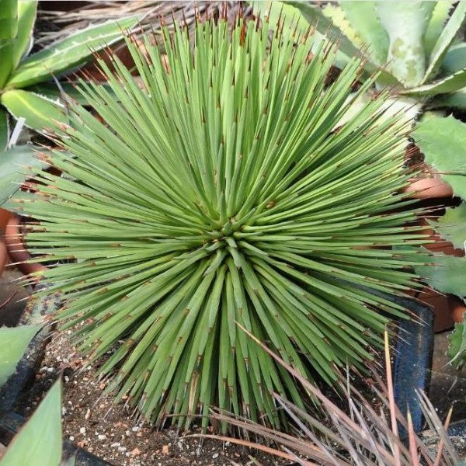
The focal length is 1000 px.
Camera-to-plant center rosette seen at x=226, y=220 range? 0.776 metres.
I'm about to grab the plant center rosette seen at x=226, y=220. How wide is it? 0.324 metres.
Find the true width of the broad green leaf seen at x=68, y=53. 0.033 metres.
